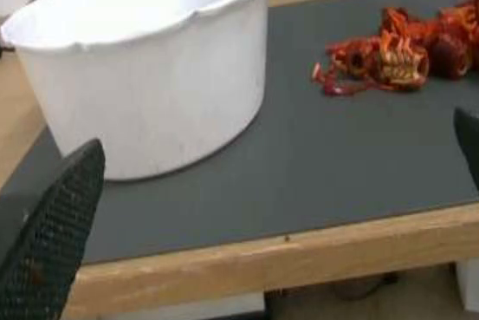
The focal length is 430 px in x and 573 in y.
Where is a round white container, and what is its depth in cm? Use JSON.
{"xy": [147, 54], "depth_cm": 27.2}
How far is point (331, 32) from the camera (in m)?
0.487
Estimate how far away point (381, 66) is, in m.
0.379
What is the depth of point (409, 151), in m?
0.299
